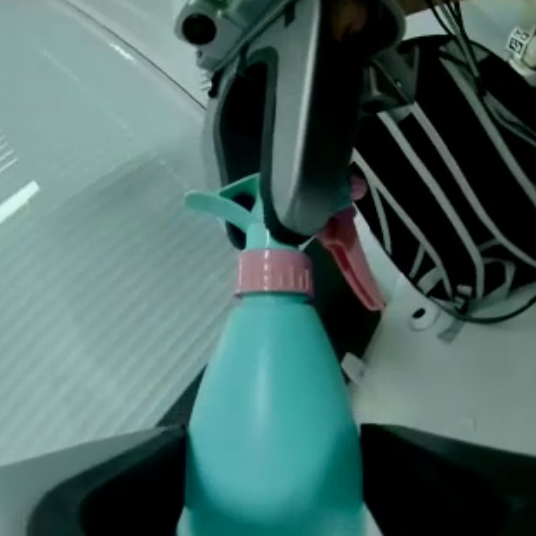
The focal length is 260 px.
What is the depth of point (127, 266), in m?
0.389
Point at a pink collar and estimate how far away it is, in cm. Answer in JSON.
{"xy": [276, 274], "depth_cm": 8.6}
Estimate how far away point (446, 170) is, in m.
0.269
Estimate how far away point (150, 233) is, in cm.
41.6
